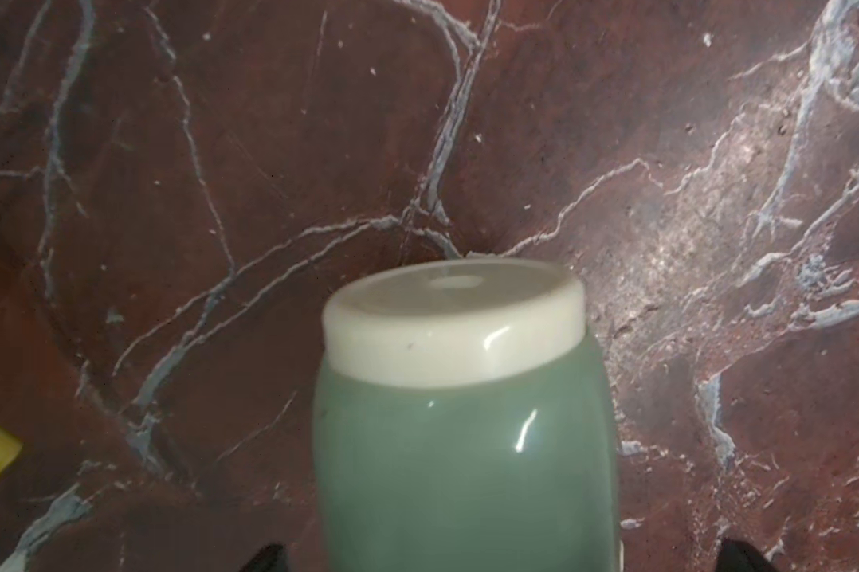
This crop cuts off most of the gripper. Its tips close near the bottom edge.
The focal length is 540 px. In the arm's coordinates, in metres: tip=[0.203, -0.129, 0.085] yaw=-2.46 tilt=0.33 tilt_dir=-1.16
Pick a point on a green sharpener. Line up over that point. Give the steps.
Green sharpener: pixel (461, 489)
Where the gripper would land: (505, 563)
Gap right in the image ≈ -0.008 m
Gap up in the image ≈ 0.019 m
Image right, in the arm's axes = (cos(yaw), sin(yaw)) = (cos(-2.46), sin(-2.46)) = (-0.777, -0.630)
Image up, in the arm's axes = (-sin(yaw), cos(yaw)) = (0.630, -0.777)
Move = gap right * image right + gap up * image up = -0.008 * (-0.777, -0.630) + 0.019 * (0.630, -0.777) = (0.018, -0.010) m
Target = tip + move = (0.203, -0.129) + (0.018, -0.010) = (0.221, -0.139) m
Length of the move = sqrt(0.018^2 + (-0.010)^2) = 0.021 m
Lined up before the move (within 0.02 m)? 0.021 >= 0.02, so no
